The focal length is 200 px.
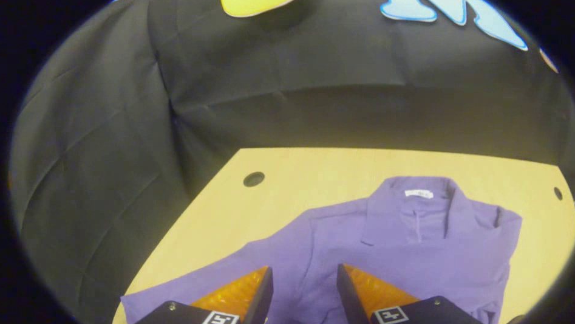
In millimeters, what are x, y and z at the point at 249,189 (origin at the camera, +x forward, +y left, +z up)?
(436, 88, -70)

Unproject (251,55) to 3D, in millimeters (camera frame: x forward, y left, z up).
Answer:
(445, 101, 326)

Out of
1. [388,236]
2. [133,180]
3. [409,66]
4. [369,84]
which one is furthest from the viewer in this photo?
[133,180]

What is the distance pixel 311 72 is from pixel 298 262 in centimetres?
43.9

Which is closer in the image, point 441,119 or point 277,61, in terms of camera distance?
point 441,119

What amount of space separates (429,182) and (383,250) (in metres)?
0.18

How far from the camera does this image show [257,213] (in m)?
0.36

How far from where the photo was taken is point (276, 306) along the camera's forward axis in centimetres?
18.0

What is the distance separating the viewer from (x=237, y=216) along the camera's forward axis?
0.37 m

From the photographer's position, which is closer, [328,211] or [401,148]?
[328,211]

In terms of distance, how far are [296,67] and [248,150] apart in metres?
0.32

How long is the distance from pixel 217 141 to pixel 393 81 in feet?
2.04

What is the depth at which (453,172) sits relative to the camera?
1.036ft

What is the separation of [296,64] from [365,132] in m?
0.26

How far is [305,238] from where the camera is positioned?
27.2cm

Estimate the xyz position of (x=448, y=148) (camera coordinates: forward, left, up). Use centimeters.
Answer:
(36.6, -39.9, 5.1)

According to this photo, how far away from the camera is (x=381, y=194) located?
0.30 metres

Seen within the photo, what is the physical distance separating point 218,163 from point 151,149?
0.31 m

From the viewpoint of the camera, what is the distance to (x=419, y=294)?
0.13 meters

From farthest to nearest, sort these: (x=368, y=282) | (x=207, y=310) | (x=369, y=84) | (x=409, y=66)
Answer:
(x=369, y=84) → (x=409, y=66) → (x=368, y=282) → (x=207, y=310)

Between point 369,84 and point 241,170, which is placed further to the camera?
point 241,170

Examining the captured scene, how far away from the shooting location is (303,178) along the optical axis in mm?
425

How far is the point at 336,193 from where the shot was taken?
1.178 feet
